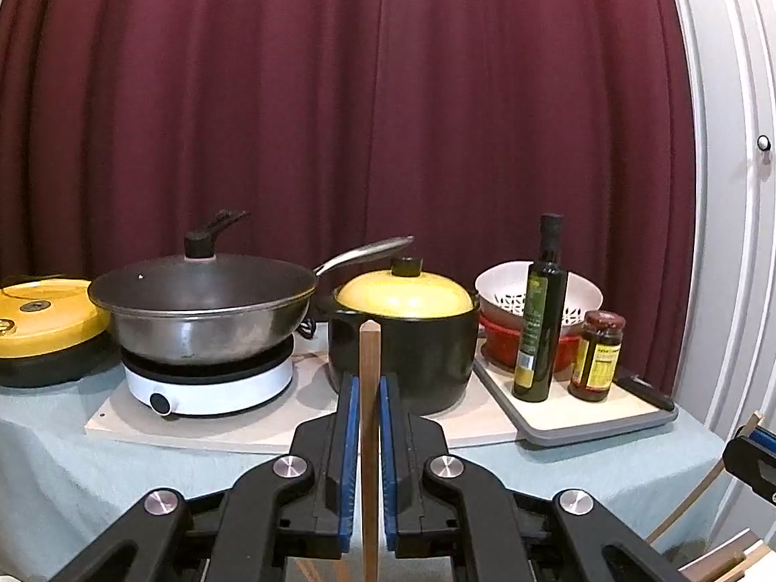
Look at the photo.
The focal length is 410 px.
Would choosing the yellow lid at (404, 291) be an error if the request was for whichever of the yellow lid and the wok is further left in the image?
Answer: yes
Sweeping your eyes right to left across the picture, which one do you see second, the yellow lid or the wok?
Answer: the wok
